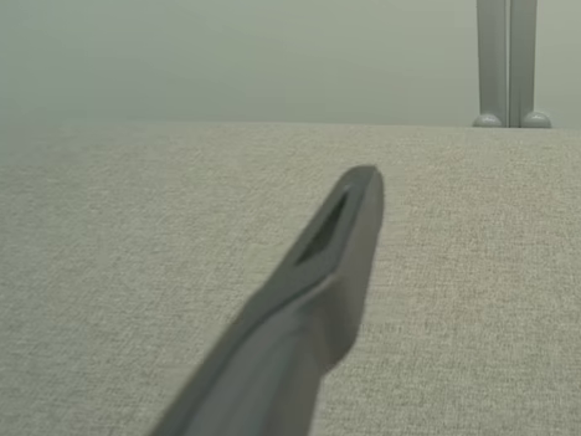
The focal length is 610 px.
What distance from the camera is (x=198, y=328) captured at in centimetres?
33.4

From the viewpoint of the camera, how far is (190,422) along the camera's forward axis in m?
0.073

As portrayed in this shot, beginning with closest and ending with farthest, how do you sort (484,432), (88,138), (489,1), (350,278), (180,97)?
(350,278) → (484,432) → (88,138) → (489,1) → (180,97)

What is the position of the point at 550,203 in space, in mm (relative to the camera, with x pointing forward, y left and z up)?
(364, -160, 6)

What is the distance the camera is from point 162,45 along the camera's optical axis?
88.4 cm

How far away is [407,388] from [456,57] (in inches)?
22.28

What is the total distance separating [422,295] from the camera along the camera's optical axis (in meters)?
0.317

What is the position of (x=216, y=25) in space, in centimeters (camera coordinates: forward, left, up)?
(83.8, 9.5, 25.1)

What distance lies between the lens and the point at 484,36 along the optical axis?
28.29 inches

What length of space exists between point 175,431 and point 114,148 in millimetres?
490

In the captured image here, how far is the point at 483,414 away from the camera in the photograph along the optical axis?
25.7 cm

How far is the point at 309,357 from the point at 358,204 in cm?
2.7

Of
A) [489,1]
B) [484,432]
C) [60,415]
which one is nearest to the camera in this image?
[484,432]

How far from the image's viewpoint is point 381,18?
752mm

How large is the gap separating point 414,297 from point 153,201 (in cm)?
20.3

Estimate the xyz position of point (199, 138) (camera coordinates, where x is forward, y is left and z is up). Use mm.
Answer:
(533, 70, 65)

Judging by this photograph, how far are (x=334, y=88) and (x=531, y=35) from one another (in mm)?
273

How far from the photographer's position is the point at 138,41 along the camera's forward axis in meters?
0.892

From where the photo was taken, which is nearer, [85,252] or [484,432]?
[484,432]

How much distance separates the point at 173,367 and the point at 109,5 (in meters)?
0.683

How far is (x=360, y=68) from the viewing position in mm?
800

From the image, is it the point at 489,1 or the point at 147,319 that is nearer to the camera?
the point at 147,319

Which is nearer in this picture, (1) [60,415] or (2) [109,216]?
(1) [60,415]
